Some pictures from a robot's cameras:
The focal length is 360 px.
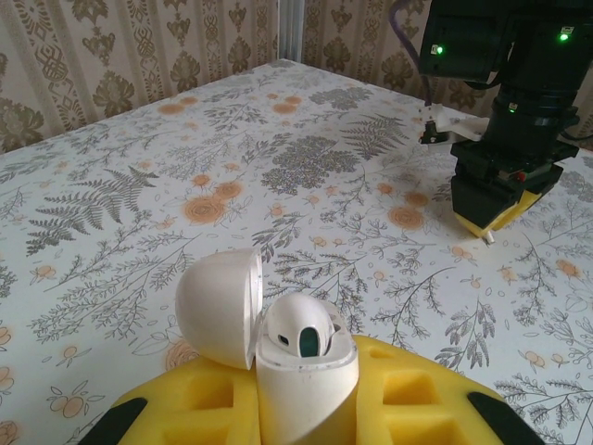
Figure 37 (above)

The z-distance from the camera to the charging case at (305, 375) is 6.2 cm.
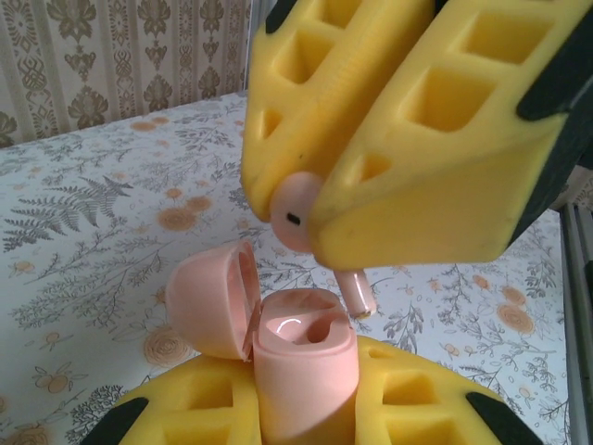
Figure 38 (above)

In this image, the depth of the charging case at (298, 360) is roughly 6.1 cm.
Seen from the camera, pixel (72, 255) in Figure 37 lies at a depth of 32.8 cm.
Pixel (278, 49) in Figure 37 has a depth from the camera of 82.0 cm.
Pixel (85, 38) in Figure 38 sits 52.4 cm from the camera.
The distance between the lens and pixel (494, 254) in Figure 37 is 36.2 cm.
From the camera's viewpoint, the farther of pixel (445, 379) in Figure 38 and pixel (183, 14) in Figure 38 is pixel (183, 14) in Figure 38.
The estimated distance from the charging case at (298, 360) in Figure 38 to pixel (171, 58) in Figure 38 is 73.5 cm.
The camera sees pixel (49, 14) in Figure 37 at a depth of 44.0 cm.
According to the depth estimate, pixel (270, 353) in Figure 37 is 6.7 cm from the camera.
